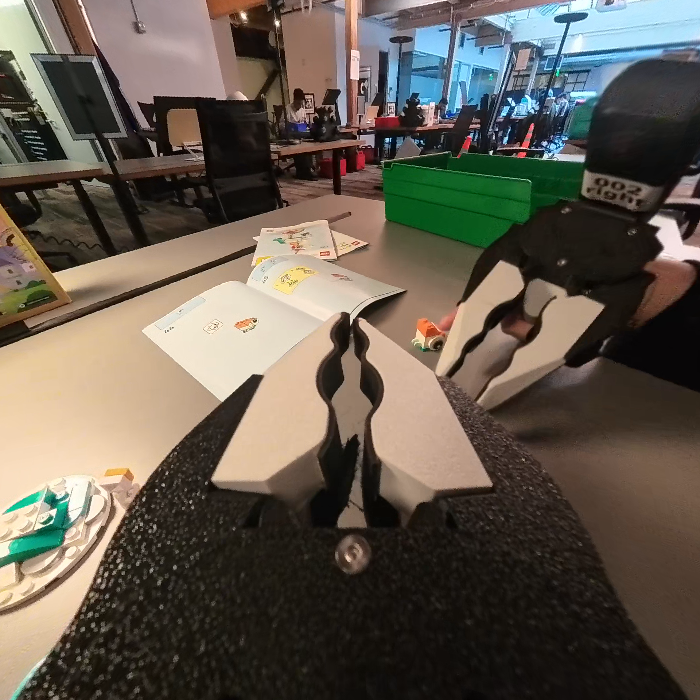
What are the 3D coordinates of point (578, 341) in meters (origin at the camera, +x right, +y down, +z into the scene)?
(0.135, -0.005, 0.173)

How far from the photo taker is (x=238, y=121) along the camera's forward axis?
172.7cm

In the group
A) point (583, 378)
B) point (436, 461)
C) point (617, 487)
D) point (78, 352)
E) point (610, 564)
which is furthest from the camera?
point (78, 352)

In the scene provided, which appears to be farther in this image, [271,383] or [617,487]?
[617,487]

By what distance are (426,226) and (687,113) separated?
0.437 m

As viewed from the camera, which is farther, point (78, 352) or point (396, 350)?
point (78, 352)

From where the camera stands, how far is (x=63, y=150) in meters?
4.957

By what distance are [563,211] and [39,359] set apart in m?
0.454

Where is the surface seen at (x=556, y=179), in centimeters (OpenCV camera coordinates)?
(36.0, -29.8, 51.2)

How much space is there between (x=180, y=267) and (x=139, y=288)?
7.1 cm

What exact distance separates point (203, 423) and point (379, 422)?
4.7 cm

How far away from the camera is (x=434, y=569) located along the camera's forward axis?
0.157ft

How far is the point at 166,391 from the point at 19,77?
6.801 metres

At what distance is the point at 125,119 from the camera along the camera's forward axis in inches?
148.86

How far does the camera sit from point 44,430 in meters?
0.211

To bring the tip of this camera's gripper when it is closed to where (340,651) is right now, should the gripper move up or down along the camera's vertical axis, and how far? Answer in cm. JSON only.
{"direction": "down", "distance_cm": 5.6}

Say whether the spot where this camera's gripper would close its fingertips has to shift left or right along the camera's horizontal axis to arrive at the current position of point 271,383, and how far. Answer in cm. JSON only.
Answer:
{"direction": "left", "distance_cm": 2.5}

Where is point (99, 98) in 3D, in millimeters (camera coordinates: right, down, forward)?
(-1212, -1216, 1422)

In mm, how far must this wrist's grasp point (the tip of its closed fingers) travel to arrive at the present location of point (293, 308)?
186

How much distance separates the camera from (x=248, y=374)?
24.3cm

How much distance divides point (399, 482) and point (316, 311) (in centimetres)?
26.6

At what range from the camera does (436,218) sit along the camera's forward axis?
1.677 feet

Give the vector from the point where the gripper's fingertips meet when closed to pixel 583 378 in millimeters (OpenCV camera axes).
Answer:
(193, 39, 91)

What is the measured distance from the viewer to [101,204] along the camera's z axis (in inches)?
162.68

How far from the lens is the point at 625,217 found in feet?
0.607

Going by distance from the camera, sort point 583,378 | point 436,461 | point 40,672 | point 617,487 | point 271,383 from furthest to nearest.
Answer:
point 583,378 > point 617,487 > point 271,383 > point 436,461 > point 40,672

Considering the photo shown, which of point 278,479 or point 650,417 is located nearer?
point 278,479
